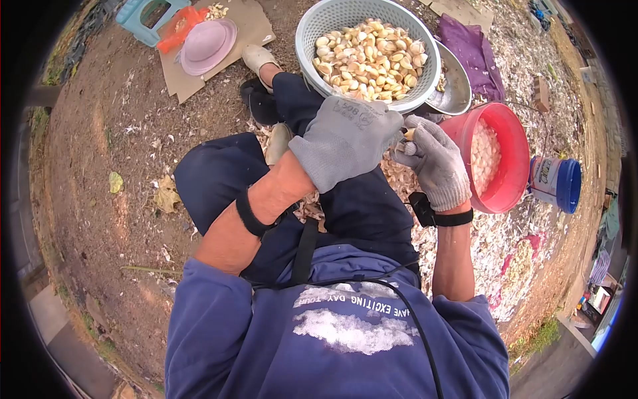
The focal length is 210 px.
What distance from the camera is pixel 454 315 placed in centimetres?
23.8

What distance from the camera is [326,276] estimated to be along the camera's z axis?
1.205ft

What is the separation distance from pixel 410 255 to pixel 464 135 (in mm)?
323

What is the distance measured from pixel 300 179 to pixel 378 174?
0.227 m

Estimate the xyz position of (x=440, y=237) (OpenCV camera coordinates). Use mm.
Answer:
(205, 59, 311)

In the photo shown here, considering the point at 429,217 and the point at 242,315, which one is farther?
the point at 429,217

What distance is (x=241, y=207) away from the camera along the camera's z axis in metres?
0.244

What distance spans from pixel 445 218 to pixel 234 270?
1.109 feet

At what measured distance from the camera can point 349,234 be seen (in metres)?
0.410

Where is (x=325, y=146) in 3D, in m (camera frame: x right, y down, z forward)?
(0.002, -0.059, 0.208)

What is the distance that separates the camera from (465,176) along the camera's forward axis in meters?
0.252

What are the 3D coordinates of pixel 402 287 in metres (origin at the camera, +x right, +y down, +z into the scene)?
(0.124, 0.131, 0.284)

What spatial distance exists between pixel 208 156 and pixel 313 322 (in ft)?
0.894

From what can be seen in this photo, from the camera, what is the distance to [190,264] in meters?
0.242

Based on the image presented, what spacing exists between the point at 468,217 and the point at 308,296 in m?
0.275

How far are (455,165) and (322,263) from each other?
280 mm

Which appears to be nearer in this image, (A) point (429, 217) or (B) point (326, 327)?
(B) point (326, 327)

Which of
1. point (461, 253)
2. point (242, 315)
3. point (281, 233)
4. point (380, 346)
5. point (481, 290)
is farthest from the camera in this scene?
point (481, 290)

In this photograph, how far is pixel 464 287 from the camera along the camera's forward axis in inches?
11.39

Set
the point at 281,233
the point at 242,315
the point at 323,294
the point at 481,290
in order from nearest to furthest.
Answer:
the point at 242,315, the point at 323,294, the point at 281,233, the point at 481,290

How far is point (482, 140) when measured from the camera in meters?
0.483

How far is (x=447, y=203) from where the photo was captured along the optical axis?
27.5 centimetres
